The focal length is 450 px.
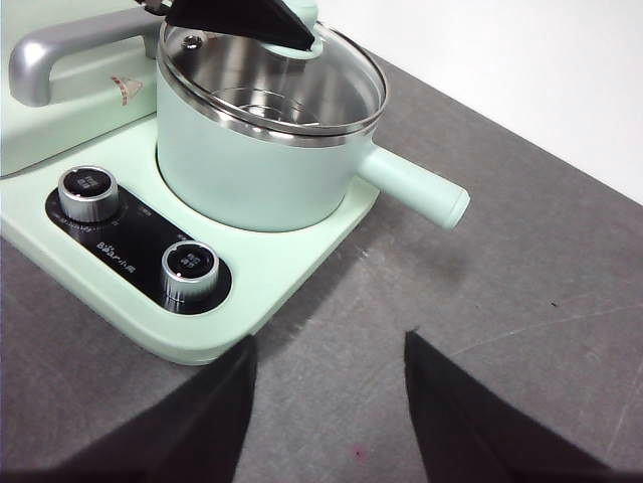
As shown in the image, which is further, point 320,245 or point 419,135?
point 419,135

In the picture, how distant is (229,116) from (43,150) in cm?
13.9

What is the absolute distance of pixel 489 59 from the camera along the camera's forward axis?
635mm

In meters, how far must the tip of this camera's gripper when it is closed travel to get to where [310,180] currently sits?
0.191

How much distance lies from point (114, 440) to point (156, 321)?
0.641ft

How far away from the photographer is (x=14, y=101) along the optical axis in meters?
0.290

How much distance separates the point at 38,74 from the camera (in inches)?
11.12

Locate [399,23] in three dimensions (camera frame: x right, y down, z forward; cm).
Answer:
(10.3, -31.8, 67.0)

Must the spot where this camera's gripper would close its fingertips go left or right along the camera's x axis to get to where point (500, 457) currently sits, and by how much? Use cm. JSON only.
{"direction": "right", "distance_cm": 2.5}

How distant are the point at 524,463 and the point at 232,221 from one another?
27.2cm

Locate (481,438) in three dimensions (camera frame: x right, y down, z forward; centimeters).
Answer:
(2.5, 3.2, 7.4)

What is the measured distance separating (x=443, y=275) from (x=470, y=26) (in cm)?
39.1

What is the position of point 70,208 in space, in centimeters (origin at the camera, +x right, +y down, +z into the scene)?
(-15.8, -1.9, 27.8)

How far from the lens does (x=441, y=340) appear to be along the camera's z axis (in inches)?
14.88

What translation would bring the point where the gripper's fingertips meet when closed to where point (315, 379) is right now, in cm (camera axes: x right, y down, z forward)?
(-1.1, 7.0, 20.0)

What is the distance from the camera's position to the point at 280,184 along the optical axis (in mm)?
294

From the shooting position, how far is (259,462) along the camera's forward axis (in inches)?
10.94

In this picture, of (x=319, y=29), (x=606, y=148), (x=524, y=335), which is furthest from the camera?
(x=606, y=148)

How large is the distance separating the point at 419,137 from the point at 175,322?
417mm

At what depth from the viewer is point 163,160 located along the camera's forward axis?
0.322 m

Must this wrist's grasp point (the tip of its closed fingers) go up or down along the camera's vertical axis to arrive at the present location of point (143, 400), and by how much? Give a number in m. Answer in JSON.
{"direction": "down", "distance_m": 0.070}

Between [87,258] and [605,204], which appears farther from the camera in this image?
[605,204]

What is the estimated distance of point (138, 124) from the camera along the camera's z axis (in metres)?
0.358

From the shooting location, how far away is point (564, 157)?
0.653 m

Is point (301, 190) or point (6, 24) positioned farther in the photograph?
point (6, 24)

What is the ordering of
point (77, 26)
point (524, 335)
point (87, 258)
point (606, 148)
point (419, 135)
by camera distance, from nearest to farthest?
point (87, 258) → point (77, 26) → point (524, 335) → point (419, 135) → point (606, 148)

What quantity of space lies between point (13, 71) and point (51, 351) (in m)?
0.175
